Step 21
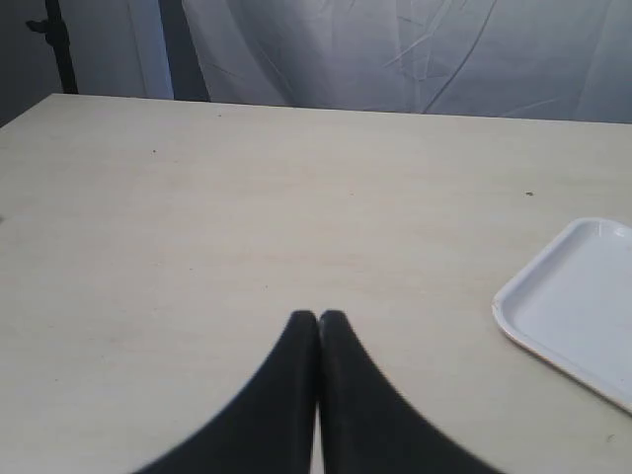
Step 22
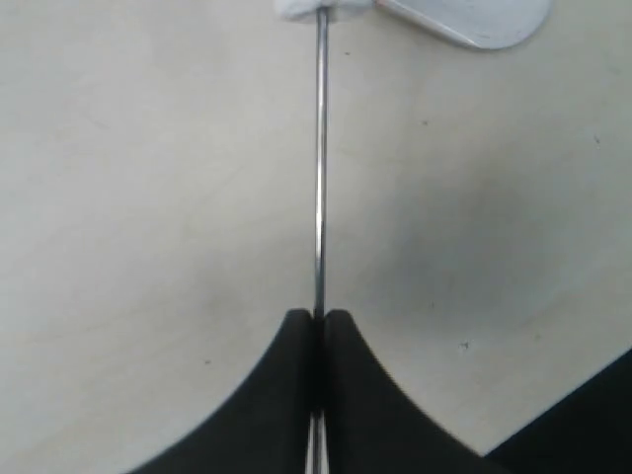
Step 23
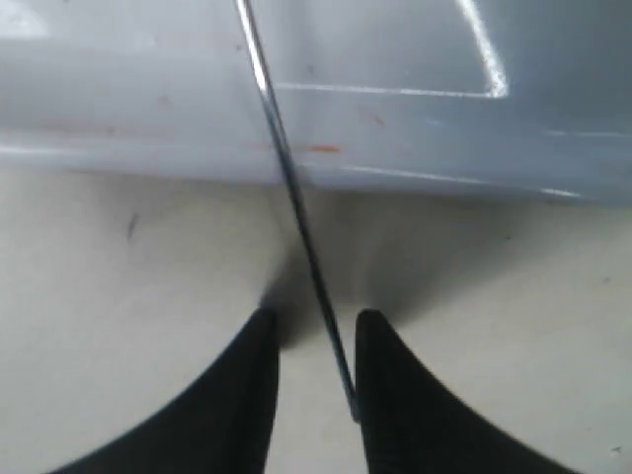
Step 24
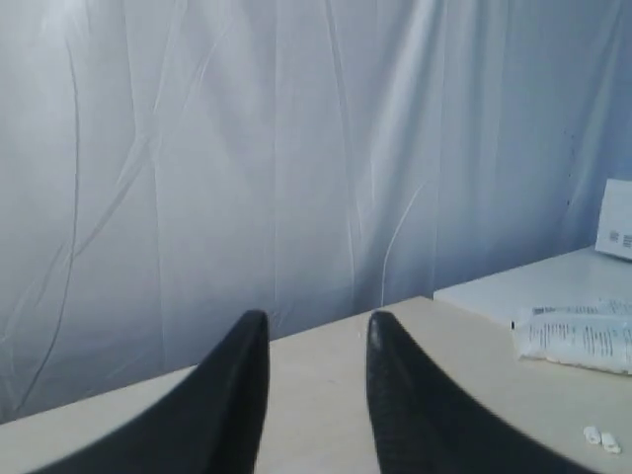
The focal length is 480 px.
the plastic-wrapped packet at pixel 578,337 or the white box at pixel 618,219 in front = plastic-wrapped packet
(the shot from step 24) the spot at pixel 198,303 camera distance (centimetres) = 95.0
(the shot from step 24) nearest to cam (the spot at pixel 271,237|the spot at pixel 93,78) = spot at pixel 93,78
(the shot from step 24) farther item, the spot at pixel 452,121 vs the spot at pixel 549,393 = spot at pixel 452,121
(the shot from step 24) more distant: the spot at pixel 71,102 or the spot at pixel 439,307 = spot at pixel 439,307
